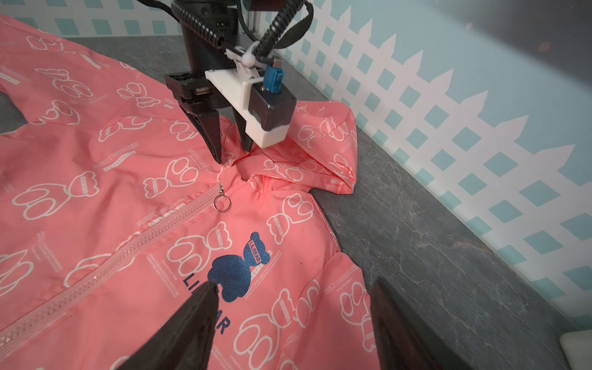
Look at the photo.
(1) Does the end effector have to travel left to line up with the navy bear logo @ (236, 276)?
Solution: yep
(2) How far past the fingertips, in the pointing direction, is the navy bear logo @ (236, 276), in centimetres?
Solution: 9.7 cm
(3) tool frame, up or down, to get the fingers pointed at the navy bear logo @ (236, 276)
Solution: down
